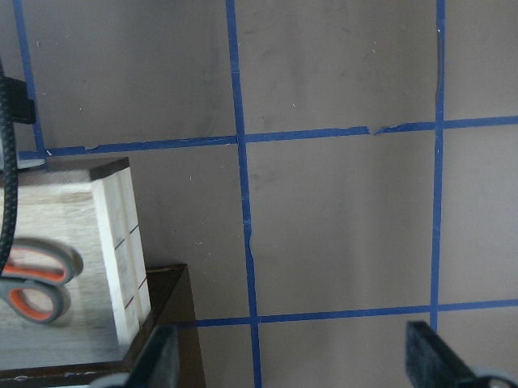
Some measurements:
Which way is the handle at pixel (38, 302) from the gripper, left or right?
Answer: Left
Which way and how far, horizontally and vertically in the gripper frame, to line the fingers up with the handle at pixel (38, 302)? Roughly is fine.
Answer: Left: 219 millimeters / down: 61 millimeters
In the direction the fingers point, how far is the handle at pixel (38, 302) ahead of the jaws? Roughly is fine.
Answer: Approx. 179 millimeters
